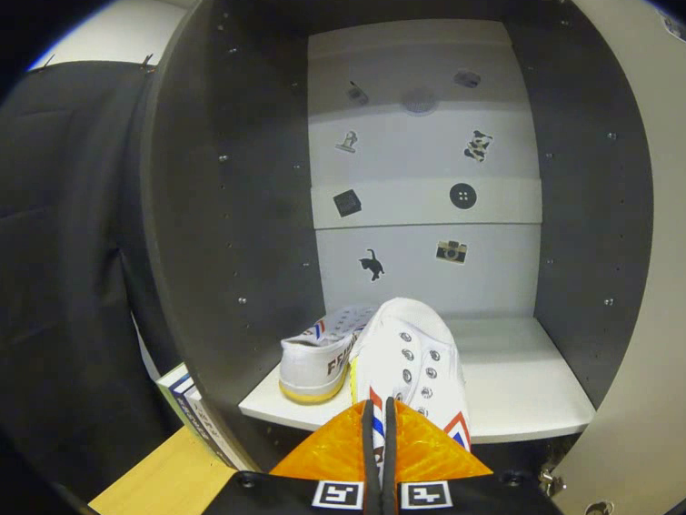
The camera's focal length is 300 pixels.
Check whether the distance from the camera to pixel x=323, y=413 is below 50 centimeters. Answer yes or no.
Yes.
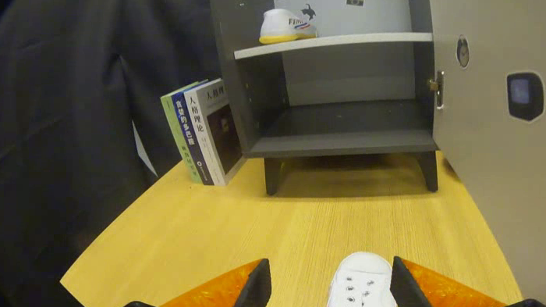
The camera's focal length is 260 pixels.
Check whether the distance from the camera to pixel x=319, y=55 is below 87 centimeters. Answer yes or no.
Yes.
